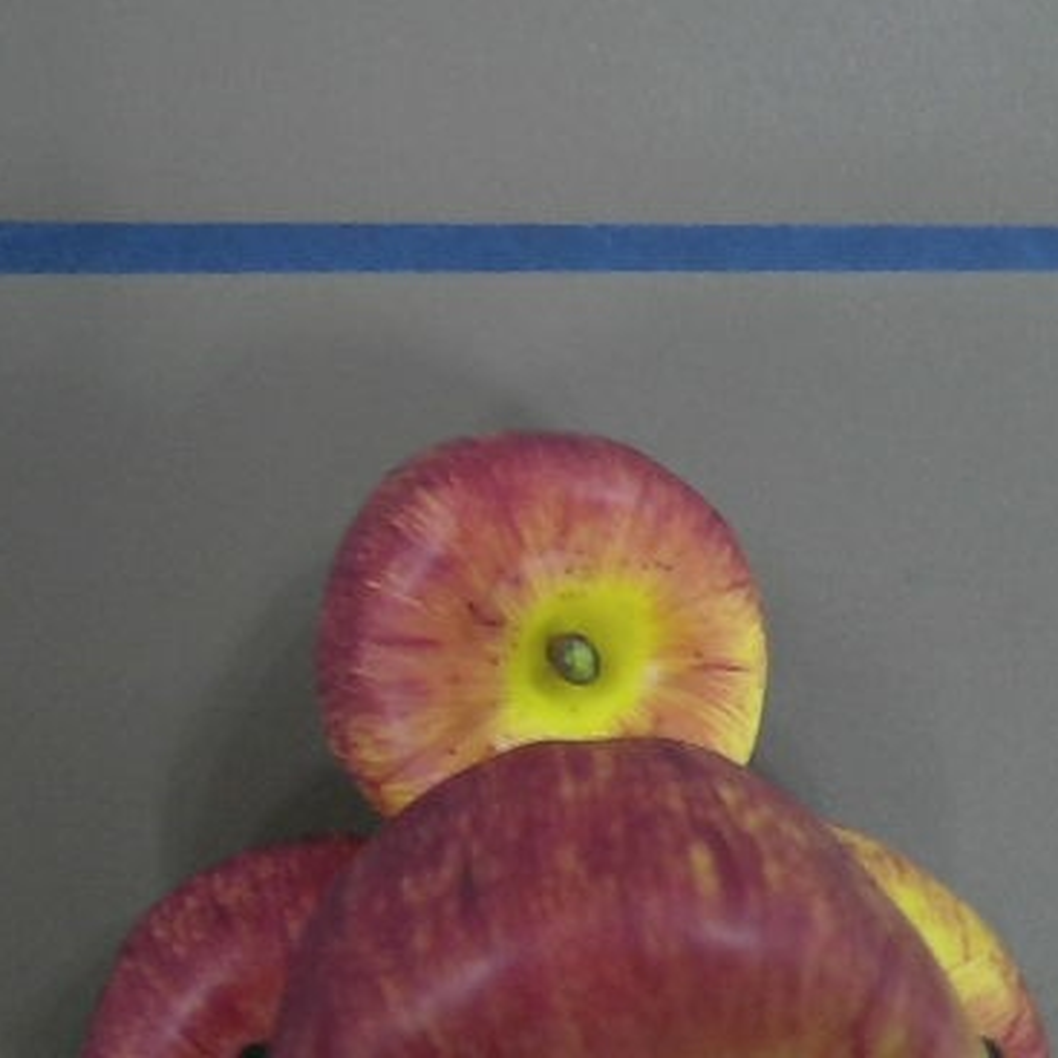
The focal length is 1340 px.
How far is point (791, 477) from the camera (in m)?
0.264
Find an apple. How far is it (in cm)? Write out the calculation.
Location: (529, 583)
Edges: (318, 640), (751, 579)
Size in pixels = √((751 − 318)² + (640 − 579)²) = 437 px
True size ≈ 6.8 cm
Depth = focal length × true size / size in pixels = 1340 × 6.8 / 437 = 20.9 cm
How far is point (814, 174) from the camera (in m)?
0.271
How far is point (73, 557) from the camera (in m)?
0.241
